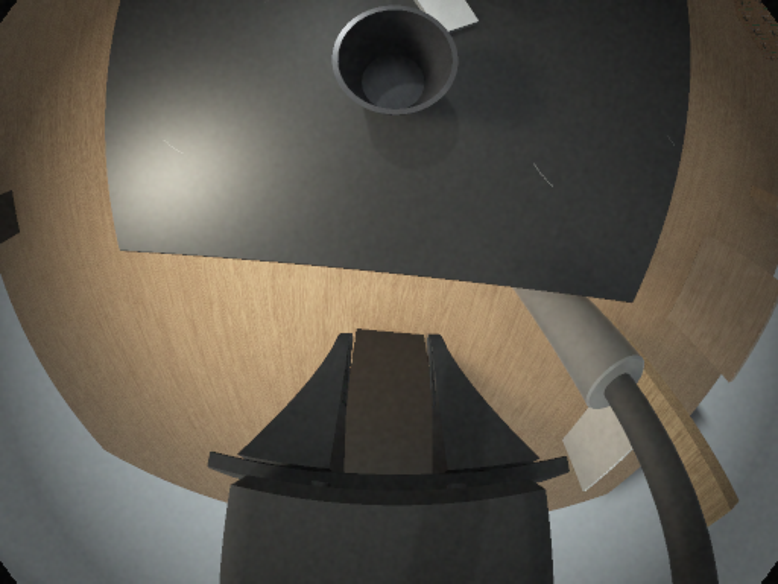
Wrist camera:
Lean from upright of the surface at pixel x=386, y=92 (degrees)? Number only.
90
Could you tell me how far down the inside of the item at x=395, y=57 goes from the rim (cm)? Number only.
6
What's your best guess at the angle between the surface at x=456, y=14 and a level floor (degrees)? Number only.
0
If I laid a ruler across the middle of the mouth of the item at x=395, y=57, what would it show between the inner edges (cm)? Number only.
5
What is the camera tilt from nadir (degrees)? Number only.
30
